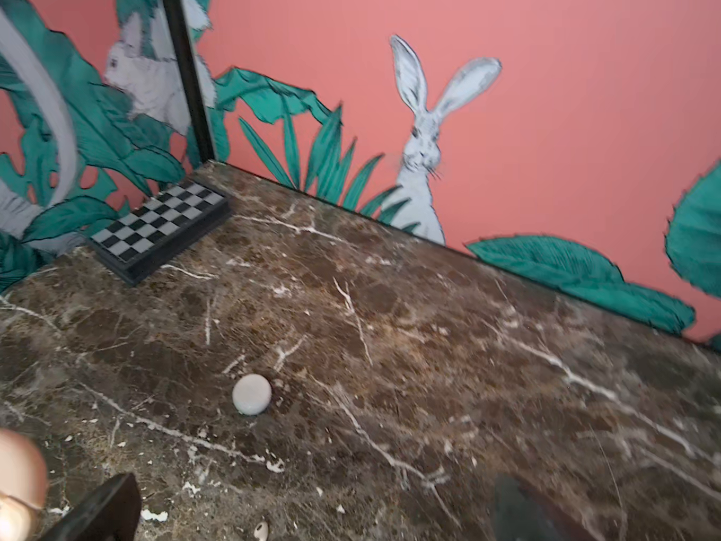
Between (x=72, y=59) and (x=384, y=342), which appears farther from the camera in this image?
(x=72, y=59)

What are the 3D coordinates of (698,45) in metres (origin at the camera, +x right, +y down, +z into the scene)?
(0.360, -0.226, 0.453)

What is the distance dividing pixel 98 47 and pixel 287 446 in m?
0.715

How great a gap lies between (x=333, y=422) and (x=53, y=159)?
648 millimetres

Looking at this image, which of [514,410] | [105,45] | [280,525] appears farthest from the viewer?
[105,45]

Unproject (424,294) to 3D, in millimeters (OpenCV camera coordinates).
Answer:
(101, 39, 605)

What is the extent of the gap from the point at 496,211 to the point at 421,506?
0.454 meters

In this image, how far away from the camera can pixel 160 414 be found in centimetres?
42.0

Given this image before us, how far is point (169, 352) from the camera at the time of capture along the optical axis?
48.0 centimetres

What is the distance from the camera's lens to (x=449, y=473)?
0.414 m

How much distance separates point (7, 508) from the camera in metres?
0.116

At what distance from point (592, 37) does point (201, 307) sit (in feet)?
2.035

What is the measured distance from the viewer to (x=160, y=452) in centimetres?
38.8

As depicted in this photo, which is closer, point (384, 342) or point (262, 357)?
point (262, 357)

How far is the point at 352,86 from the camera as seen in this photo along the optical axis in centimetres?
64.5

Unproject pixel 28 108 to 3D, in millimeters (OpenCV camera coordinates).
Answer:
(-543, -249, 527)

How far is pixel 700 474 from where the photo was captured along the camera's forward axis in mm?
447

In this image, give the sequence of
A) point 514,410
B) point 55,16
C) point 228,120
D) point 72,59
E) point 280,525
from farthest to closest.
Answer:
point 228,120 > point 72,59 > point 55,16 > point 514,410 > point 280,525

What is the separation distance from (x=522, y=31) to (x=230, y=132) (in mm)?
607

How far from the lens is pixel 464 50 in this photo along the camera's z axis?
54.8 centimetres

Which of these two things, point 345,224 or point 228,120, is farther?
point 228,120

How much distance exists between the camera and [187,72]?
2.519 feet

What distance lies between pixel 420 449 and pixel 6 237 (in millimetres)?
740
